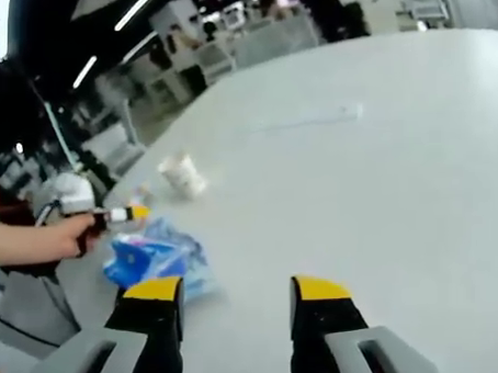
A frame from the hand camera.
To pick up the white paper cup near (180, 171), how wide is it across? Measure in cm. About 5.6 centimeters.
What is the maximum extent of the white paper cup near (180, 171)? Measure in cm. 9.6 centimeters.
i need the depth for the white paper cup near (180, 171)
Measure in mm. The white paper cup near (180, 171) sits about 412 millimeters away.
